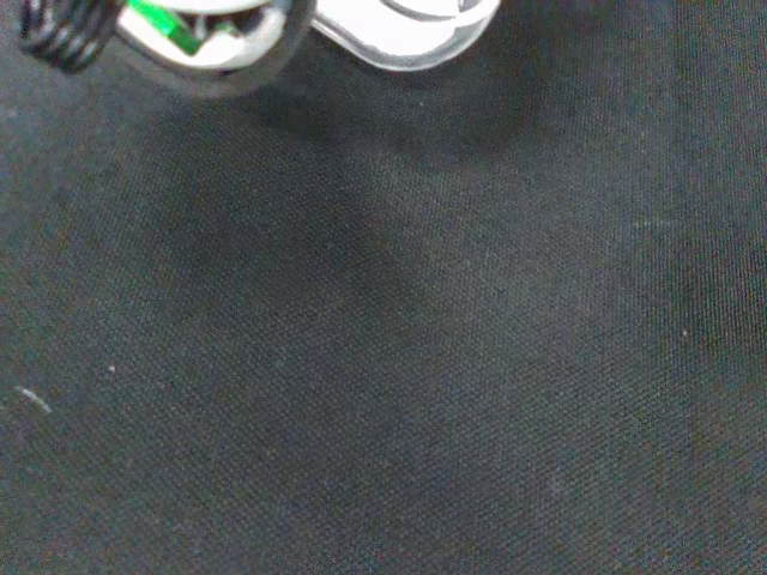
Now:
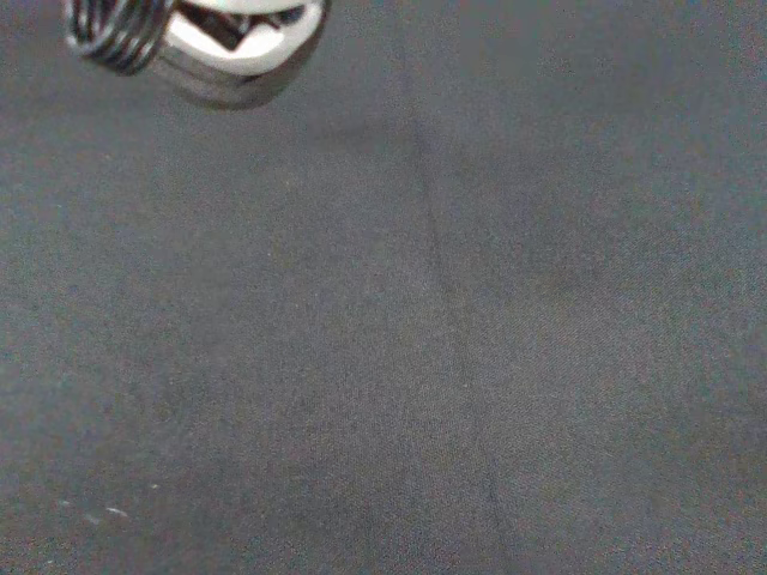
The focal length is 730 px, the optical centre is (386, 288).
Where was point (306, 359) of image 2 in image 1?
[413, 209]
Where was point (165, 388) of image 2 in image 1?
[167, 193]
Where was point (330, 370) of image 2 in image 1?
[449, 240]
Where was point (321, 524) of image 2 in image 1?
[384, 518]
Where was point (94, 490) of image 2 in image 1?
[5, 345]
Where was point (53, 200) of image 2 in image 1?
out of view
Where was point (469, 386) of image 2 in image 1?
[679, 334]
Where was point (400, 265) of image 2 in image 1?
[603, 82]
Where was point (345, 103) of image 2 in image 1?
out of view
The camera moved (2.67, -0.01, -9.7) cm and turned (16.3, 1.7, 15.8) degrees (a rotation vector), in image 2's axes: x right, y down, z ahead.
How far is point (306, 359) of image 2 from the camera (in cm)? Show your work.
In image 1: (413, 209)
Lens distortion: small
Without the rotation = (413, 209) rotated by (-16.3, -1.7, -15.8) degrees = (398, 414)
Disparity in x = 398 - 306 = 92 px
Pixels from centre = 398 - 386 = 12 px
Depth = (focal length * move right - pixels from centre * move ahead) / disparity = (730 * 2.67 - 12 * (-9.7)) / 92 = (1949.1 - (-116.4)) / 92 = 2065.5 / 92 = 22.5 cm
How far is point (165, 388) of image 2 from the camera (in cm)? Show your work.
In image 1: (167, 193)
Lens distortion: small
Without the rotation = (167, 193) rotated by (-16.3, -1.7, -15.8) degrees = (151, 468)
Disparity in y = 468 - 388 = 80 px
Pixels from centre = 468 - 288 = 180 px
Depth = (focal length * move down - pixels from centre * move ahead) / disparity = (730 * (-0.01) - 180 * (-9.7)) / 80 = (-7.3 - (-1746)) / 80 = 1738.7 / 80 = 21.7 cm
